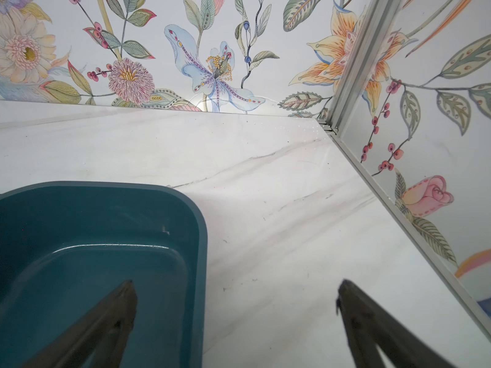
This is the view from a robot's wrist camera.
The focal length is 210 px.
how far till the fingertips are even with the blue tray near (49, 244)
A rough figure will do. 7cm
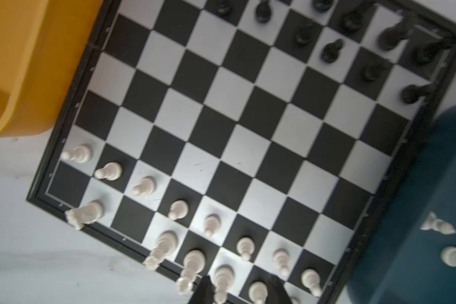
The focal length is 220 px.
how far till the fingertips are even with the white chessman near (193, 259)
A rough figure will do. 9cm
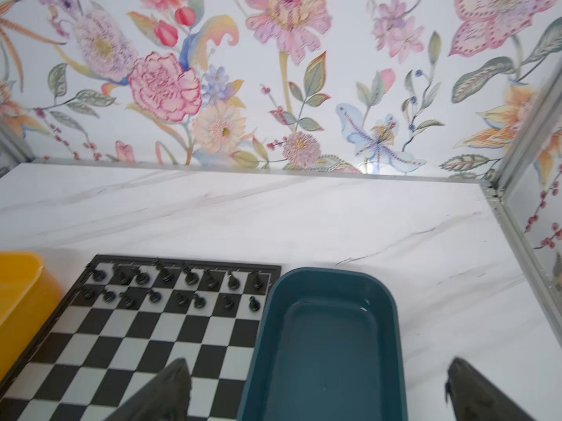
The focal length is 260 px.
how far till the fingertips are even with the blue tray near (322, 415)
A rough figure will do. 12cm
